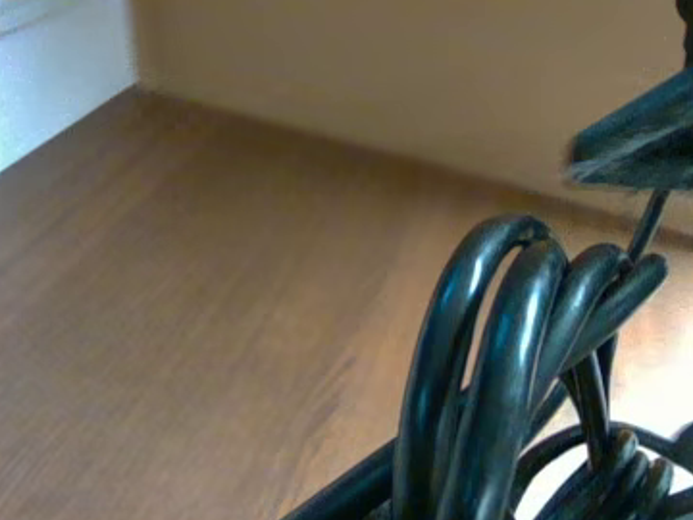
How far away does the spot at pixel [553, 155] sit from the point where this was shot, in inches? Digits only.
30.7

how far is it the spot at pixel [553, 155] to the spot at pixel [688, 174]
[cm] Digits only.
65.0

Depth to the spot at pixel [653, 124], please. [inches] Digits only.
5.6

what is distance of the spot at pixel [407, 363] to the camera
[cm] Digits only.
56.2

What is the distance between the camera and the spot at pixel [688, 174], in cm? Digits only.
16.2

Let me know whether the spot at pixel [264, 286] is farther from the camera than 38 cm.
Yes

